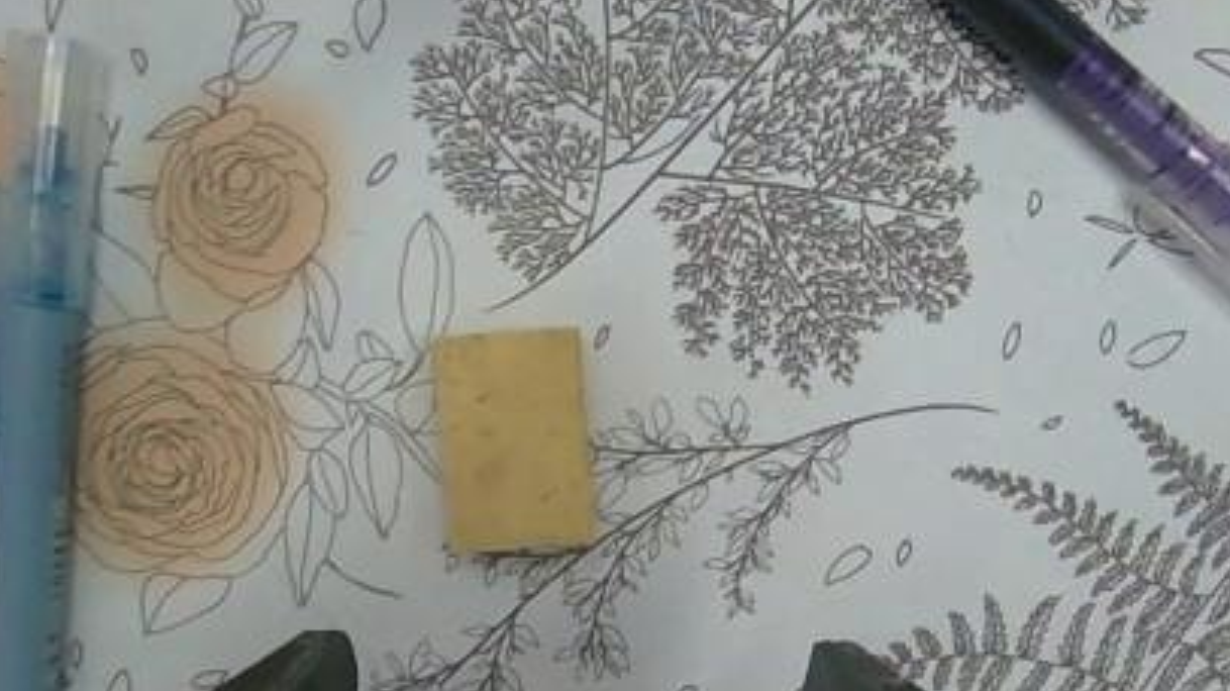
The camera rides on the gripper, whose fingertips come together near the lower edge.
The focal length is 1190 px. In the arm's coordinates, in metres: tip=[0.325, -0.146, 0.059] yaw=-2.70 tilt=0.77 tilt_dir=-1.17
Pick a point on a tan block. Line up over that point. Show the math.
Tan block: pixel (513, 434)
Where the gripper would land: (570, 605)
Offset right in the image ≈ -0.009 m
Offset up in the image ≈ 0.028 m
Image right, in the arm's axes = (cos(yaw), sin(yaw)) = (cos(-2.70), sin(-2.70)) = (-0.904, -0.427)
Image up, in the arm's axes = (-sin(yaw), cos(yaw)) = (0.427, -0.904)
Move = offset right × image right + offset up × image up = -0.009 × (-0.904, -0.427) + 0.028 × (0.427, -0.904) = (0.020, -0.021) m
New position = tip + move = (0.325, -0.146) + (0.020, -0.021) = (0.345, -0.167) m
Distance to move = √(0.020² + (-0.021)²) = 0.029 m
Lined up to begin with (within 0.02 m)? 0.029 ≥ 0.02, so no
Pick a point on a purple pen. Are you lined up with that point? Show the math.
Purple pen: pixel (1098, 101)
Where the gripper would land: (570, 605)
Offset right in the image ≈ 0.077 m
Offset up in the image ≈ 0.077 m
Image right, in the arm's axes = (cos(yaw), sin(yaw)) = (cos(-2.70), sin(-2.70)) = (-0.904, -0.427)
Image up, in the arm's axes = (-sin(yaw), cos(yaw)) = (0.427, -0.904)
Move = offset right × image right + offset up × image up = 0.077 × (-0.904, -0.427) + 0.077 × (0.427, -0.904) = (-0.037, -0.102) m
New position = tip + move = (0.325, -0.146) + (-0.037, -0.102) = (0.288, -0.248) m
Distance to move = √((-0.037)² + (-0.102)²) = 0.109 m
Lined up (within 0.02 m)? 0.109 ≥ 0.02, so no
